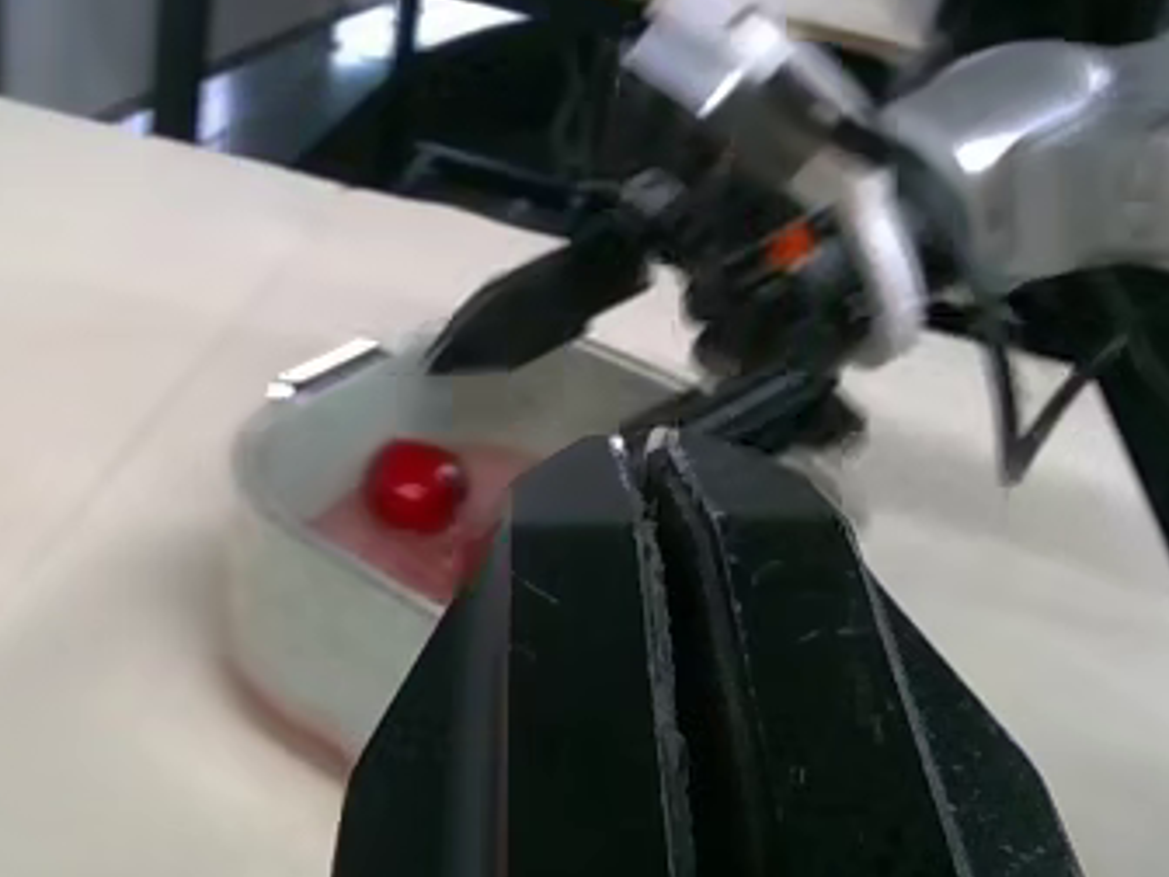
The span of the cherry seen at (419, 482) from edge to edge is 1.1 in.
The camera is separated from the cherry seen at (419, 482) by 15.4 in.
